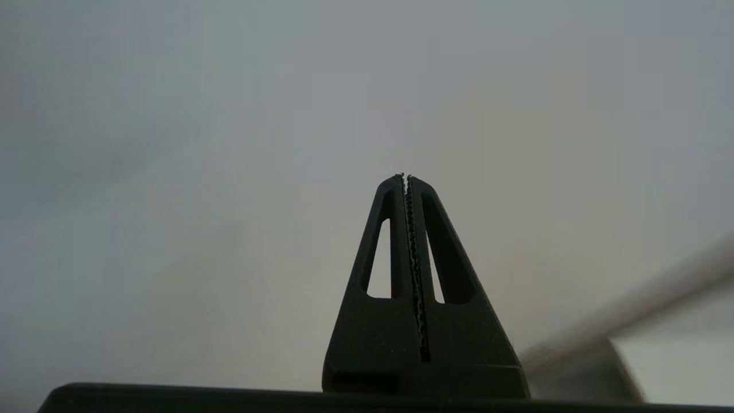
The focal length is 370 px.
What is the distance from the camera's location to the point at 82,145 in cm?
19.7

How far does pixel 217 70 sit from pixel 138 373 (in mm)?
403

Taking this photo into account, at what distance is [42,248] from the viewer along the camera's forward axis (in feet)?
0.81

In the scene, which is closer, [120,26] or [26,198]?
[120,26]

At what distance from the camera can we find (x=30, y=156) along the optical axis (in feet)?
0.64

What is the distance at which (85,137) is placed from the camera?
194 millimetres

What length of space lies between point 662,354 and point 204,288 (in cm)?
80.7

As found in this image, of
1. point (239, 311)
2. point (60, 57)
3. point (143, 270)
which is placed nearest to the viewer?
point (60, 57)

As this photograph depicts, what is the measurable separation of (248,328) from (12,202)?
0.768 feet

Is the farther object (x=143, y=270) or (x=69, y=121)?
(x=143, y=270)

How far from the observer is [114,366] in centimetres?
40.7

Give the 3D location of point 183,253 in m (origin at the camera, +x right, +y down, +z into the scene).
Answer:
(-0.141, 0.034, 0.278)

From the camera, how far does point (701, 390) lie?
2.166 feet

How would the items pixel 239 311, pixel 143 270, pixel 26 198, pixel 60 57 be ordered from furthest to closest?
1. pixel 239 311
2. pixel 143 270
3. pixel 26 198
4. pixel 60 57

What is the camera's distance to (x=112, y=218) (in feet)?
0.78

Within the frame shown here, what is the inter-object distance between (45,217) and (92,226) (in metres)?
0.02

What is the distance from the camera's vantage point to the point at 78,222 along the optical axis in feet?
0.77

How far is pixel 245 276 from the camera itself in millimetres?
324

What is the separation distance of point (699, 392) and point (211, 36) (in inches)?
36.20

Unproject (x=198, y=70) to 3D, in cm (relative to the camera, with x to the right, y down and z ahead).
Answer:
(-9.1, -7.4, 19.6)

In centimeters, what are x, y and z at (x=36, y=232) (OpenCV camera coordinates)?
(-21.6, 1.6, 23.7)

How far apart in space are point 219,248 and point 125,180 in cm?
8.6

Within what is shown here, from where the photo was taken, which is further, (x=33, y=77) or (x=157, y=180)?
(x=157, y=180)
